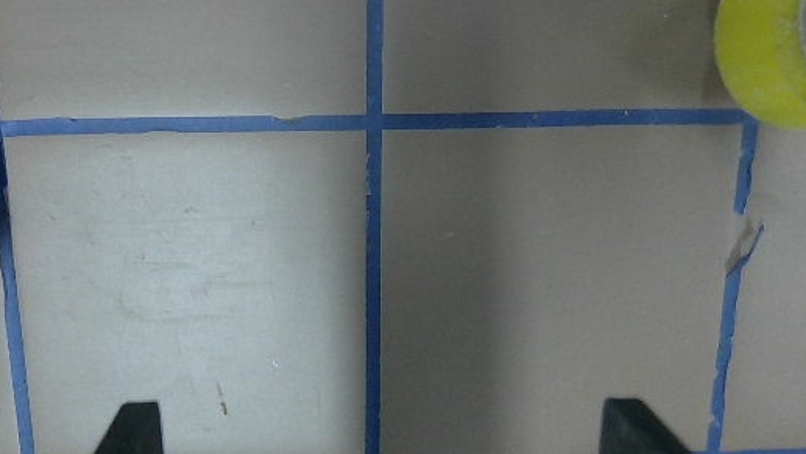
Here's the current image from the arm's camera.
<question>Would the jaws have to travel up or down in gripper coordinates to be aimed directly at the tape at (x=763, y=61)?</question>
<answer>up</answer>
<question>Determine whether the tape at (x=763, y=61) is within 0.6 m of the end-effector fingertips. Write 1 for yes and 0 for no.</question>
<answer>1</answer>
